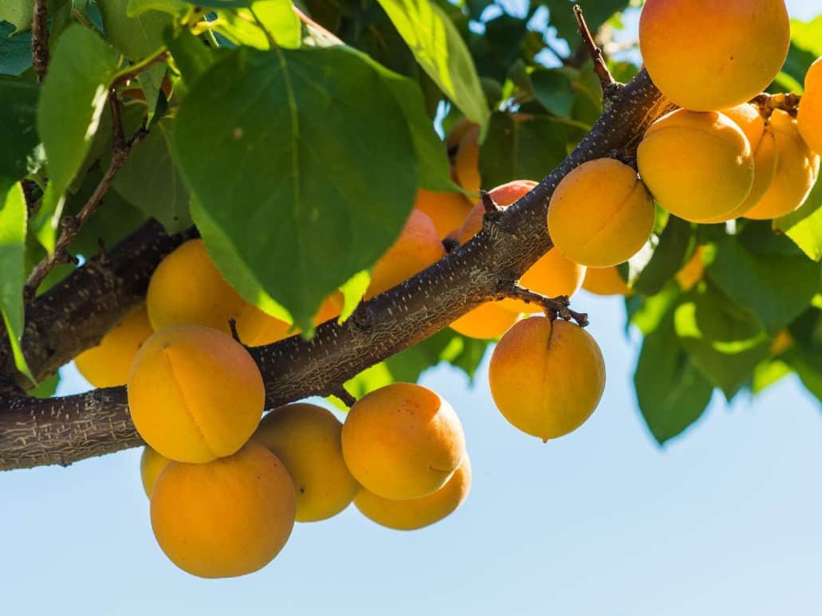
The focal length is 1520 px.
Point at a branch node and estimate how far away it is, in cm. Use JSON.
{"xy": [546, 304], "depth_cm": 53.5}
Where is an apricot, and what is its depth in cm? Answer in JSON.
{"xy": [224, 513], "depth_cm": 52.1}
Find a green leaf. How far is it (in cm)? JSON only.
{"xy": [297, 166], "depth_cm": 41.5}
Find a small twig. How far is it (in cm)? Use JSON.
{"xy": [88, 206], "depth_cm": 53.1}
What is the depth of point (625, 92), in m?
0.532
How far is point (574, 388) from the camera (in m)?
0.523
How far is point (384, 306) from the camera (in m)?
0.550
